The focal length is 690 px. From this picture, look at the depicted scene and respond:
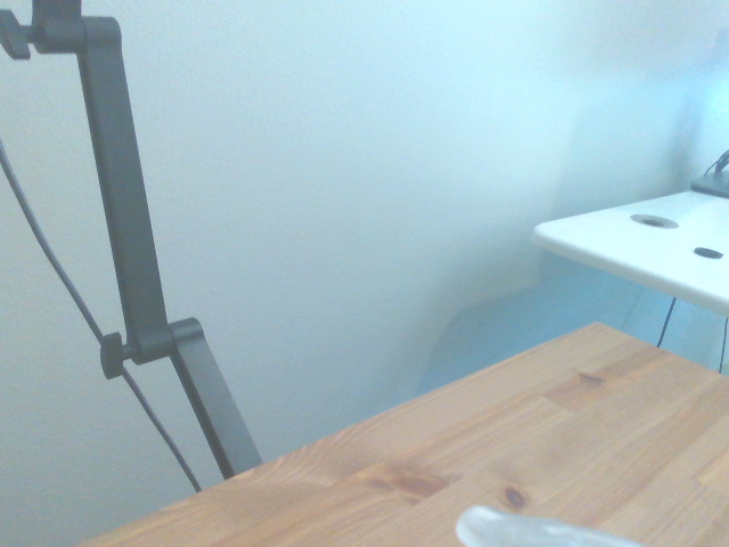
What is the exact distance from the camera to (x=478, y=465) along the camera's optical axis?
479 millimetres

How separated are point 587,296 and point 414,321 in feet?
1.615

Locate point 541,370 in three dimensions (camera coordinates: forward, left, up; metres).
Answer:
(0.623, -0.163, -0.081)

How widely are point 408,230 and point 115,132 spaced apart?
1.851 ft

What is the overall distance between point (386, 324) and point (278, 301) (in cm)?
21.3

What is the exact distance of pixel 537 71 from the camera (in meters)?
1.047

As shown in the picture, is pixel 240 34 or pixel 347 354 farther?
pixel 347 354

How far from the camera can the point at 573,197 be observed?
1.237 metres

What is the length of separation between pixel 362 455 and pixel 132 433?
1.496 ft

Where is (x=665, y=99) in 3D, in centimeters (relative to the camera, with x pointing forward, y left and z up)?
(131.2, -57.4, 34.4)

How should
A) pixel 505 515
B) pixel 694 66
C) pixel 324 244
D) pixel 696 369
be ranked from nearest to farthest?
1. pixel 505 515
2. pixel 696 369
3. pixel 324 244
4. pixel 694 66

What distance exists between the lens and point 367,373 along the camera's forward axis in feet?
3.451

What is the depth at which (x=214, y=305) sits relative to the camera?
82.8cm

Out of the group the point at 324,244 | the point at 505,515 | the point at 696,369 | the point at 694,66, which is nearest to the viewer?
the point at 505,515

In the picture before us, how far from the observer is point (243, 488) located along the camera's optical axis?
43.3 cm

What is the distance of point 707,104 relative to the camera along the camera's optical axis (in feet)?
4.672

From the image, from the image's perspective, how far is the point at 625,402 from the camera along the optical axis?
0.584m

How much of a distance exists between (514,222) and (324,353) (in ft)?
1.335

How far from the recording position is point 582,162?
1.215 metres

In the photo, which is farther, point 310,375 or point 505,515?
point 310,375

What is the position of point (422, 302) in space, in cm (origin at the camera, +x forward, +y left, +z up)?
(107.4, -9.5, -3.3)

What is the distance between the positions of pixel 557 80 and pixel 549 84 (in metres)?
0.020

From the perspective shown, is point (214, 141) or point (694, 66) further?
point (694, 66)
